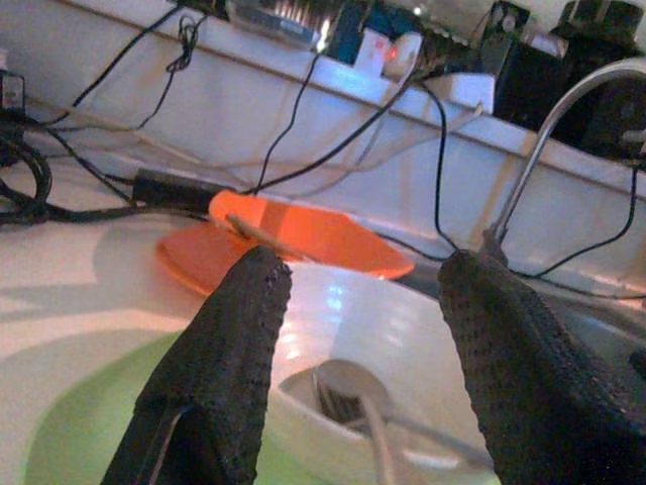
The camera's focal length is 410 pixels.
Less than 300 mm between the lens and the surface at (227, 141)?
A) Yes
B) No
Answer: B
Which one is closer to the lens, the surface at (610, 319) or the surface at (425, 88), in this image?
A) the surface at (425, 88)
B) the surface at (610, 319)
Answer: A
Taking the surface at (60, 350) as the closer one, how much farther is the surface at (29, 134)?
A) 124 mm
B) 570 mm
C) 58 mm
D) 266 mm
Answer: D
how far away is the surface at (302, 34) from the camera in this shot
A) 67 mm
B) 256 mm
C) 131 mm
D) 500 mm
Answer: D
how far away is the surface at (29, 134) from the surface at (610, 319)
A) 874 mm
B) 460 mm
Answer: A
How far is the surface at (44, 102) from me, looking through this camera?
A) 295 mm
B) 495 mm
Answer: B
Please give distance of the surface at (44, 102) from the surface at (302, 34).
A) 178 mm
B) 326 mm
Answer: B
